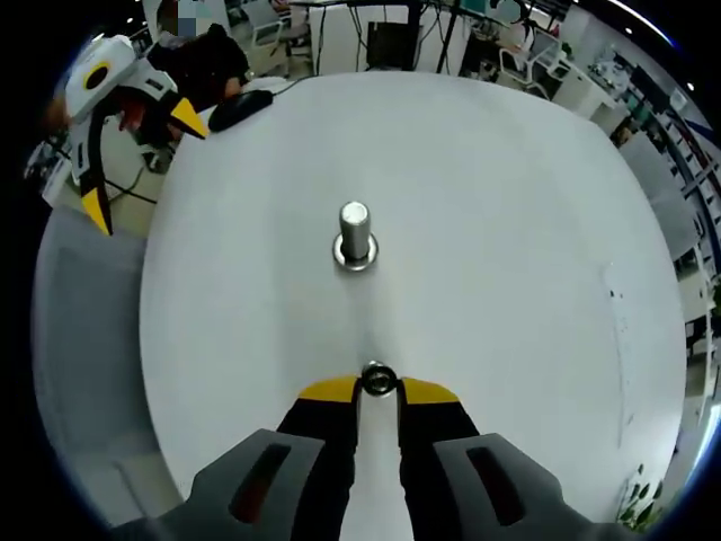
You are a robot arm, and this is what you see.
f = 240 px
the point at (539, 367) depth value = 17.2 centimetres
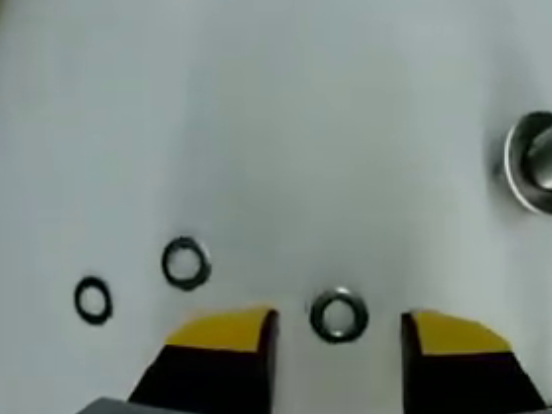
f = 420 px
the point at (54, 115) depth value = 16.4 centimetres
